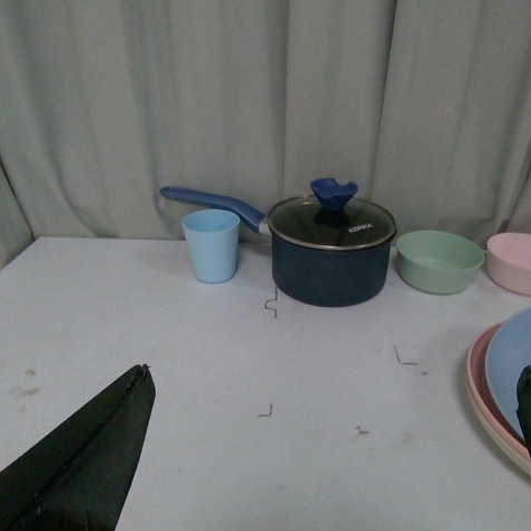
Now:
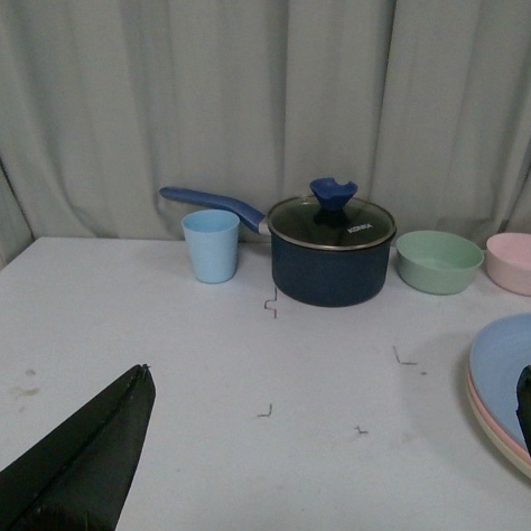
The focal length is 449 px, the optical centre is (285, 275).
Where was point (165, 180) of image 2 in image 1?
[165, 180]
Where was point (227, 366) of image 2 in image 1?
[228, 366]
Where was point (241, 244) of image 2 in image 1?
[241, 244]
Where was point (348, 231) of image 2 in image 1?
[349, 231]
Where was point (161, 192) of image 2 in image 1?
[162, 191]
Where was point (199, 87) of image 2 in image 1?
[200, 87]
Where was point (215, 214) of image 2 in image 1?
[215, 214]
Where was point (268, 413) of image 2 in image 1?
[268, 414]
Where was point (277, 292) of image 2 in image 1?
[277, 292]
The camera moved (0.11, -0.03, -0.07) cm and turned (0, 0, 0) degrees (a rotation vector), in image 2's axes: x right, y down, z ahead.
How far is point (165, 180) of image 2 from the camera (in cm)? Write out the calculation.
Same point in image 1: (165, 180)
Lens distortion: small
Corrected for the turn = (165, 180) rotated by (0, 0, 0) degrees = (165, 180)
Shift in x = 165 - 165 = 0 px, too small to triangulate
Depth by eye: about 65.3 cm
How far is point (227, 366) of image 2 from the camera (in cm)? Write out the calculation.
Same point in image 1: (228, 366)
Lens distortion: small
Corrected for the turn = (228, 366) rotated by (0, 0, 0) degrees = (228, 366)
Shift in x = 228 - 227 = 1 px, too small to triangulate
Depth by eye: about 47.8 cm
